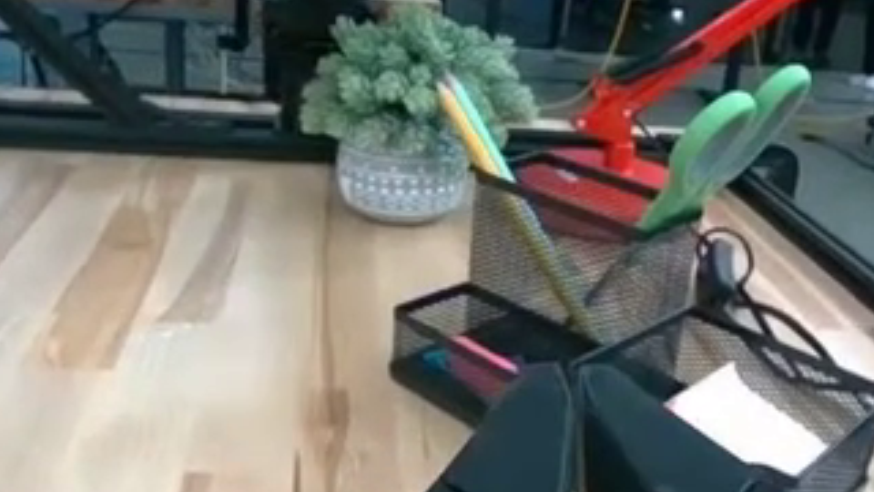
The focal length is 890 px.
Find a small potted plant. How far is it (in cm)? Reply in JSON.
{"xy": [375, 107], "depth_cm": 56.5}
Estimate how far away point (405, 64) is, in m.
0.573
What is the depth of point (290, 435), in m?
0.385
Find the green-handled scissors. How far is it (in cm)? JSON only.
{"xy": [725, 135], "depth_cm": 35.9}
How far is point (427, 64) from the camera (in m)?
0.575
